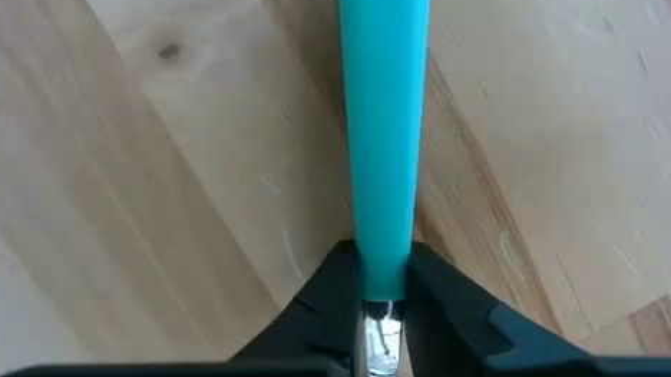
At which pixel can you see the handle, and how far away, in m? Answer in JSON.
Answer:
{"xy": [382, 76], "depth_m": 0.072}

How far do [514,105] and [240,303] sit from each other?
0.232ft

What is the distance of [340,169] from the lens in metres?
0.096

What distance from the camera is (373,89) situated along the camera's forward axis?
73 millimetres

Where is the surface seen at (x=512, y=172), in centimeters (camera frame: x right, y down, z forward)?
(3.8, -0.3, 9.9)

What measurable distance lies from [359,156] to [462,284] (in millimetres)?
29

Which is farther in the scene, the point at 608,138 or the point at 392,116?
the point at 608,138

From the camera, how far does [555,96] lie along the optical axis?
96 mm

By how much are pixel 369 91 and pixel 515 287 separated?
6.1 cm

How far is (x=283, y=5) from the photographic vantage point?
8.7 cm

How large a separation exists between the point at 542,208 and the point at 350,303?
0.172 ft

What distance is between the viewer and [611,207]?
10.3 cm

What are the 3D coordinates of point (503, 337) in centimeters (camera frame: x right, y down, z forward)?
(2.3, 2.0, 6.3)

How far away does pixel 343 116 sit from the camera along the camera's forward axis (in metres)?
0.093

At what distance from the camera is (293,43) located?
0.292 ft

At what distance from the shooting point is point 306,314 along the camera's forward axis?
71 millimetres
